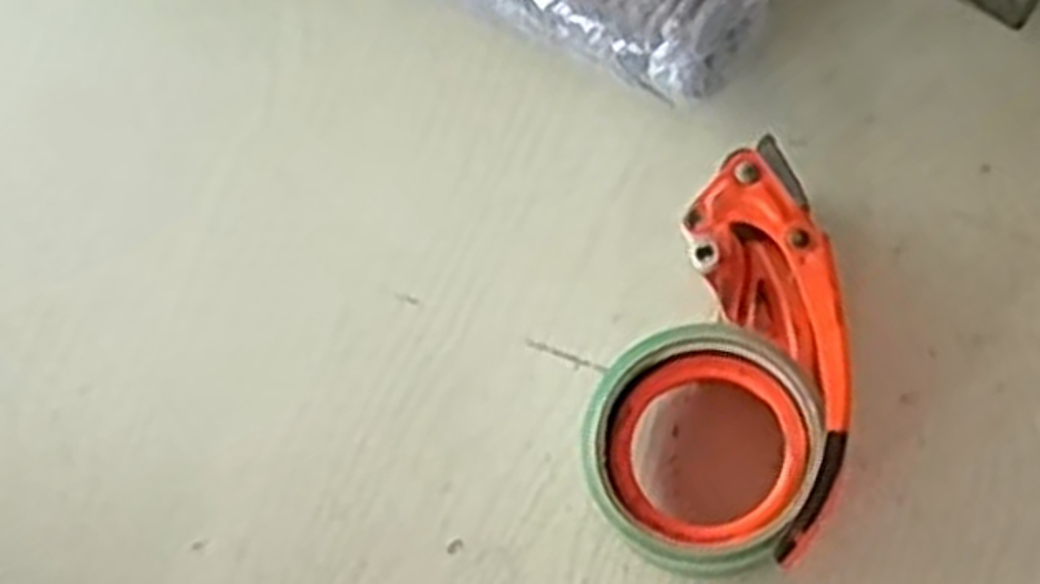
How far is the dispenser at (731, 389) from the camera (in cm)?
49.7
